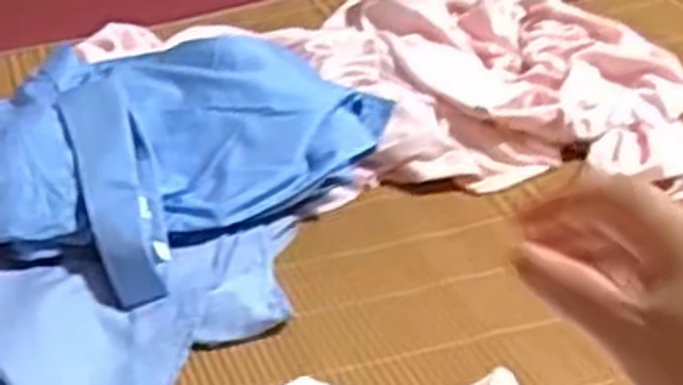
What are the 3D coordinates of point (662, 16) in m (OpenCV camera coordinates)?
(0.330, -0.182, 1.166)

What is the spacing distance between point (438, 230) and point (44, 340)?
1.091ft

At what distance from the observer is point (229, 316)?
0.718m

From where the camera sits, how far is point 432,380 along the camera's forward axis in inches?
27.14

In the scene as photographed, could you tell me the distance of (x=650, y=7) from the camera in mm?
1177

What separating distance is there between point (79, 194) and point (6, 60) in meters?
0.415

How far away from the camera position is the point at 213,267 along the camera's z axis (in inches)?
30.76

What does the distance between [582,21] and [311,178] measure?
37.9 cm

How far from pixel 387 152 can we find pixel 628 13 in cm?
41.2

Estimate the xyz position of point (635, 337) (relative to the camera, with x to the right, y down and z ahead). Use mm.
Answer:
(102, 52, 386)

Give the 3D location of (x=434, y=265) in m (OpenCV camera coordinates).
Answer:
(0.068, 0.056, 0.803)

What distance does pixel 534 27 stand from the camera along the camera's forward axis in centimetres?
108.7

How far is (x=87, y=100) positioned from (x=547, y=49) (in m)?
0.446

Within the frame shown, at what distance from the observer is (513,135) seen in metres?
0.941

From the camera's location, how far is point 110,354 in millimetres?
693

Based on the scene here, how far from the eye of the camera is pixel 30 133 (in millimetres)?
759

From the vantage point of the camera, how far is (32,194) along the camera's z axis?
73.1cm

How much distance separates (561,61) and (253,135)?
30.6 centimetres
